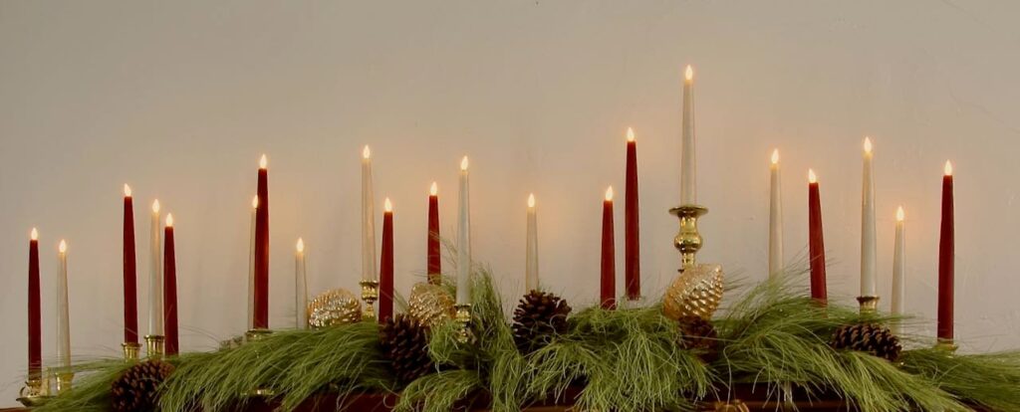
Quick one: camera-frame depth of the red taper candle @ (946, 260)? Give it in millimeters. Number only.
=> 2607
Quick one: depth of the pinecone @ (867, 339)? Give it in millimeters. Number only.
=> 2420
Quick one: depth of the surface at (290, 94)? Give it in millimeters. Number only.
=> 3120
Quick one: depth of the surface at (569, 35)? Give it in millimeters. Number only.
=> 3033
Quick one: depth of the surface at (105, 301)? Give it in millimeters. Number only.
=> 3122
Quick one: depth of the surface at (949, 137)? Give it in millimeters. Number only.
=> 2879
